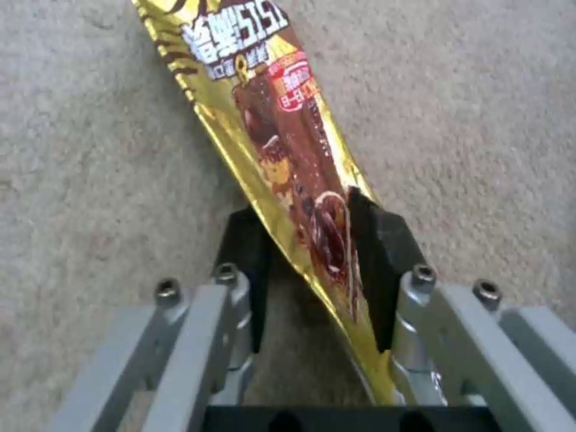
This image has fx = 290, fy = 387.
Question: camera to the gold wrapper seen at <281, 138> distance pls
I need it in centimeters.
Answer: Approximately 12.5 cm

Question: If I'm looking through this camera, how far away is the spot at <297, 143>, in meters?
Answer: Approximately 0.126 m

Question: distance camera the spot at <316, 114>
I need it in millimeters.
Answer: Approximately 130 mm

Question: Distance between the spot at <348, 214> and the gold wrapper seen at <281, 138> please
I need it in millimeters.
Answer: Approximately 38 mm

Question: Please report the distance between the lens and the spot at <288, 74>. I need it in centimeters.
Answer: Approximately 13.0 cm

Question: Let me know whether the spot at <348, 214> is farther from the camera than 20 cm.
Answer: No

